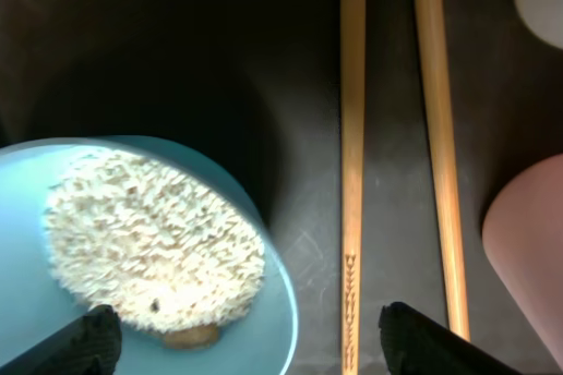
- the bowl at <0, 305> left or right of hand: Left.
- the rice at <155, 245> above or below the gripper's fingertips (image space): Above.
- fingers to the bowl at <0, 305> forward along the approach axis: 2.5 centimetres.
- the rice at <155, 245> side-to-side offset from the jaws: Left 3.6 centimetres.
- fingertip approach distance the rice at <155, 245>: 4.9 centimetres.
